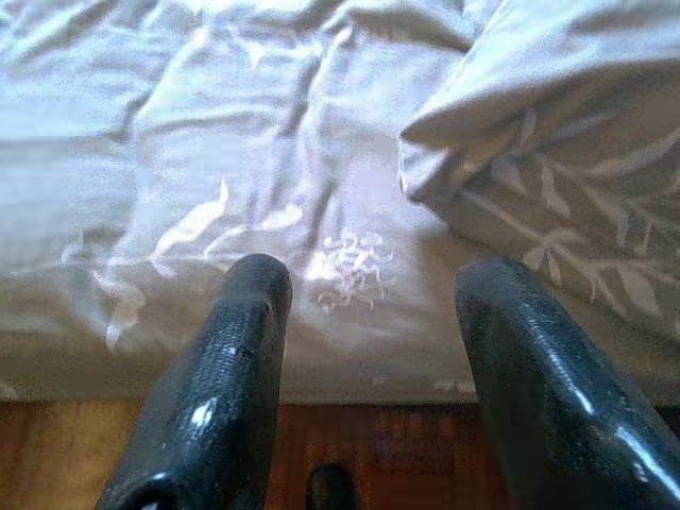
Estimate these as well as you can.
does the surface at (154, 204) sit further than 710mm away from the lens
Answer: No
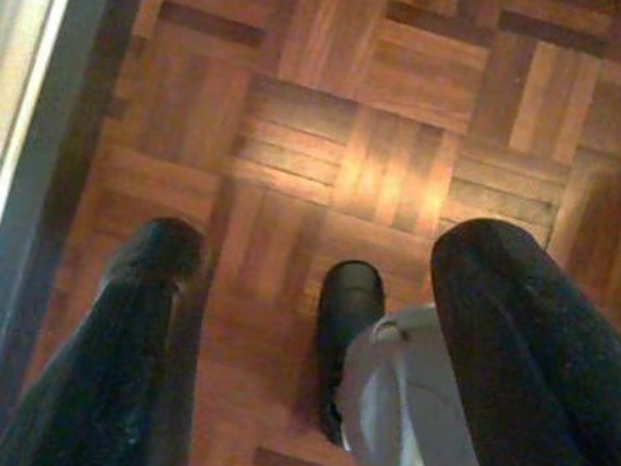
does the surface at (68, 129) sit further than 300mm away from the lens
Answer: Yes
